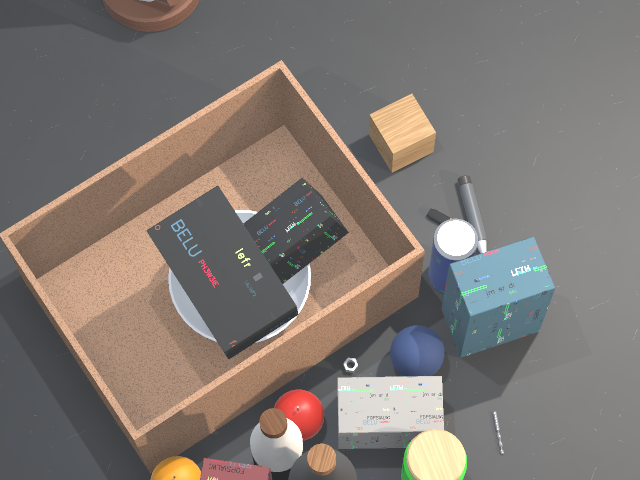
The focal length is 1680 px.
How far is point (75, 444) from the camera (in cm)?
205.5
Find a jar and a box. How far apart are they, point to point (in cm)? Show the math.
Jar: at (434, 457), depth ≈ 193.4 cm
Box: at (387, 410), depth ≈ 198.2 cm
Gap in the image plane ≈ 7.2 cm
Depth gap = 198.2 − 193.4 = 4.8 cm
Distance = √(gap in the image plane² + depth gap²) = √(7.2² + 4.8²) = 8.7 cm
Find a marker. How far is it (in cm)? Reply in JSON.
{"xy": [472, 210], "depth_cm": 213.8}
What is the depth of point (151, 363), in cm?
208.7
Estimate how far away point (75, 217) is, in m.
2.043
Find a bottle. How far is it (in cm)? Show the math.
Pixel: (276, 443)
Edge pixels: (263, 465), (290, 420)
Span in pixels = √((290 − 263)² + (465 − 420)²) = 52 px
Actual span ≈ 6.1 cm
Depth = focal length × actual span ÷ span in pixels = 1680 × 6.1 ÷ 52 = 197.1 cm
